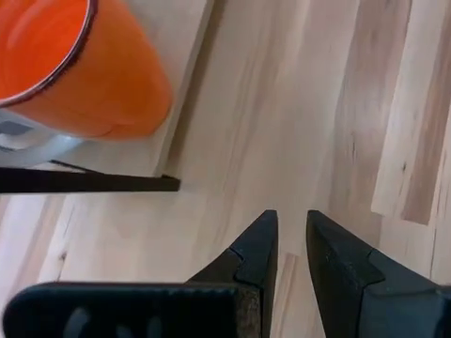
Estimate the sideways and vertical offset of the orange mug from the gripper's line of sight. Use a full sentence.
The horizontal and vertical correction to target the orange mug is 9.6 centimeters to the left and 5.0 centimeters up.
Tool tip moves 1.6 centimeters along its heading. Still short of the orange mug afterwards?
yes
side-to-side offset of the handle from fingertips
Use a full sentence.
The TCP must translate sideways to align with the handle, by 16.2 centimeters to the left.
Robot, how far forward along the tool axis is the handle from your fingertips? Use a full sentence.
For the fingertips to be even with the handle, the arm must advance 8.3 centimeters.
